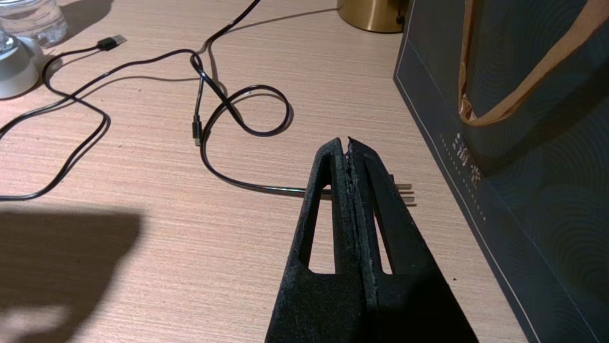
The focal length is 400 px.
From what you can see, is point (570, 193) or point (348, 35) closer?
point (570, 193)

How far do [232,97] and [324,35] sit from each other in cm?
15.3

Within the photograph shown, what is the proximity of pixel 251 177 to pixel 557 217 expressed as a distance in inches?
8.96

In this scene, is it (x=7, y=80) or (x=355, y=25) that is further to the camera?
(x=355, y=25)

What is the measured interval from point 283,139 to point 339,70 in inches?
4.77

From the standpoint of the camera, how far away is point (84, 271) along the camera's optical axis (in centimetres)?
28.7

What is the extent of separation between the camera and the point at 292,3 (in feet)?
1.74

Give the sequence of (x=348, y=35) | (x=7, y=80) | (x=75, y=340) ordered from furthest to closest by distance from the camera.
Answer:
(x=348, y=35) → (x=7, y=80) → (x=75, y=340)

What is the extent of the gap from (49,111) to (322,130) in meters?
0.28

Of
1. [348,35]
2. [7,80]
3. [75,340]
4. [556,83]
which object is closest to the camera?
[556,83]

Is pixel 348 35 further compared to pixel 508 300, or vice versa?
pixel 348 35

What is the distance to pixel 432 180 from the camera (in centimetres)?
33.9

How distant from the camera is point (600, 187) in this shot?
7.05 inches

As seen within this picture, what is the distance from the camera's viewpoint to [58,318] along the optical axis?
0.27 metres

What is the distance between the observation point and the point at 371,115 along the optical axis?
39.1cm

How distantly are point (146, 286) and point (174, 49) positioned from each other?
0.975 ft

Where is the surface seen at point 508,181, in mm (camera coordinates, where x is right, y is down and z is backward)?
(131, 6, -249)

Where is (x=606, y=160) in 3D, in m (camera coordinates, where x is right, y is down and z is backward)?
(0.137, -0.005, -0.174)

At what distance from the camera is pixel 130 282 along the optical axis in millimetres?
281

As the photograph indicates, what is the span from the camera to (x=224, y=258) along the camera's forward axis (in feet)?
0.96

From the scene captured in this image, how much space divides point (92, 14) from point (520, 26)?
1.709ft

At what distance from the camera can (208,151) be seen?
0.36 m

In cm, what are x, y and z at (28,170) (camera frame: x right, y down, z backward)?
(-24.4, -0.1, -35.1)
